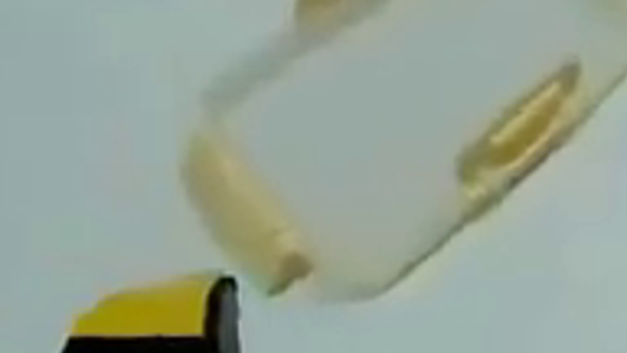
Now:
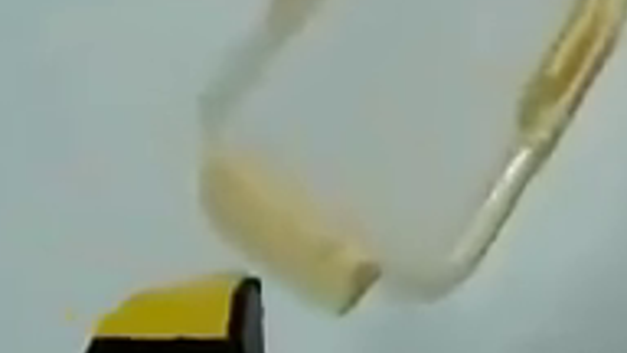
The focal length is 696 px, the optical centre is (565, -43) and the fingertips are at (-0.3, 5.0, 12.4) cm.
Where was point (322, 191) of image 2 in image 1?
[284, 191]
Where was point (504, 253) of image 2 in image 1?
[428, 277]
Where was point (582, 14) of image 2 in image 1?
[536, 100]
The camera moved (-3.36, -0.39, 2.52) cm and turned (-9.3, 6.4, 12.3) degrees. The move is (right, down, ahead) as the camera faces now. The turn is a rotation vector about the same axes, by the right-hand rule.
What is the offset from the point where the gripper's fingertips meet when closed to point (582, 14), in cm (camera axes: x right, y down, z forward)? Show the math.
Same point in image 1: (536, 100)
Lens distortion: small
Without the rotation = (536, 100) rotated by (9.3, -6.4, -12.3) degrees = (478, -2)
Parallax in x = 478 − 582 = -104 px
Pixels from centre = 478 − 565 = -87 px
Depth = (focal length × move right − pixels from centre × move ahead) ÷ parallax = (696 × (-3.36) − (-87) × 2.52) ÷ (-104) = (-2338.56 − (-219.24)) ÷ (-104) = -2119.32 ÷ (-104) = 20.4 cm
Right of the camera = (x − centre x) × depth ÷ focal length = (582 − 565) × 20.4 ÷ 696 = 0.5 cm
Down from the camera = (y − centre y) × depth ÷ focal length = (14 − (-43)) × 20.4 ÷ 696 = 1.7 cm
From the fingertips = (right, down, depth) − fingertips = (0.5, 1.7, 20.4) − (-0.3, 5.0, 12.4) = (0.8, -3.3, 8.0) cm
Would closing now pinch that exact spot? no
